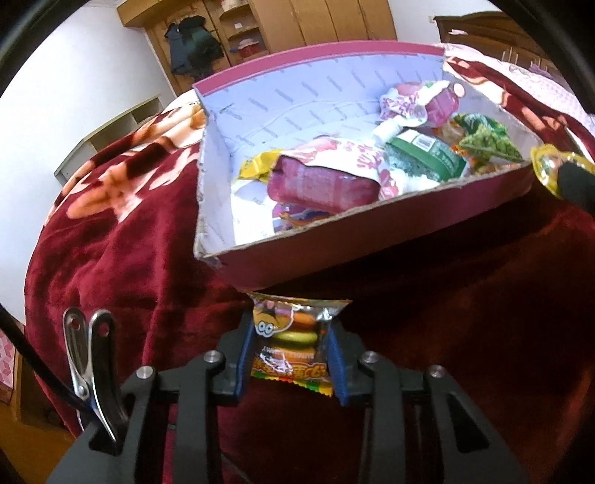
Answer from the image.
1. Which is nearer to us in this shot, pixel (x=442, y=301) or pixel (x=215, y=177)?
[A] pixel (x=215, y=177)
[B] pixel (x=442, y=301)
B
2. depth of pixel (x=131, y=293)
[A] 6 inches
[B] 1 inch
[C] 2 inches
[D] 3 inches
A
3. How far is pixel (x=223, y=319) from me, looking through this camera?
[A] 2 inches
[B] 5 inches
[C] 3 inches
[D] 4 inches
B
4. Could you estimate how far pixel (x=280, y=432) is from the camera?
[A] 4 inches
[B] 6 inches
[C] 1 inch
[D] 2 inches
A
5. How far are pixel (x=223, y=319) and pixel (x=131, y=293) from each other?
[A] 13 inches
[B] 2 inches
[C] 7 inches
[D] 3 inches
D
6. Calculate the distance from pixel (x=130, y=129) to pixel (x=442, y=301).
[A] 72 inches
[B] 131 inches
A
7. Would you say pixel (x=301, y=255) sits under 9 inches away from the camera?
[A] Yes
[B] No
A
